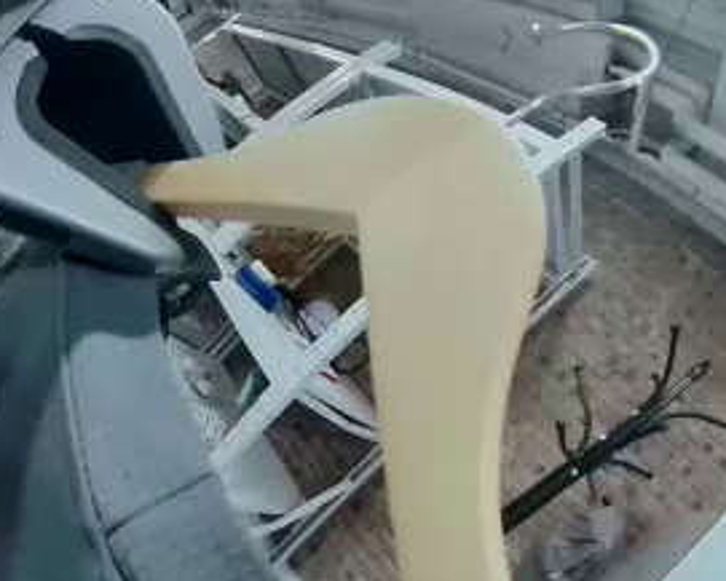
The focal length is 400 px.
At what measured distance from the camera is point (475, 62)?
209.4 centimetres

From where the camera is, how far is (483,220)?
4.15 inches

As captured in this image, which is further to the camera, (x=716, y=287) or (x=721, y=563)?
(x=716, y=287)

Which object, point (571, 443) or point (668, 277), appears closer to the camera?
point (571, 443)

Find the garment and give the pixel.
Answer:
[97, 510]

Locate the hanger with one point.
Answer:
[435,352]

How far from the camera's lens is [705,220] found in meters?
1.335

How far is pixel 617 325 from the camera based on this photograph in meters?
1.278

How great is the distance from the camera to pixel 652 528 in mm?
875

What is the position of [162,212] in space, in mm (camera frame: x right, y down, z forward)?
(-74, -31, 159)

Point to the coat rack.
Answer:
(617, 440)

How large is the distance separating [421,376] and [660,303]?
5.126 ft

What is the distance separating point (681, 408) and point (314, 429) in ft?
4.575

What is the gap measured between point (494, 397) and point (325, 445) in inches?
62.17

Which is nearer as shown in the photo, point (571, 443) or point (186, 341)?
point (571, 443)

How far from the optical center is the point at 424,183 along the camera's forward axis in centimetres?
12.0

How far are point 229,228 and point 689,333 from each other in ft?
5.247

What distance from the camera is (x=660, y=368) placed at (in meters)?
1.129

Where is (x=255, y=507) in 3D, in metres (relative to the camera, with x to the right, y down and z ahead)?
(-0.366, 0.637, 1.172)

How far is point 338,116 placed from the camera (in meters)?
0.129
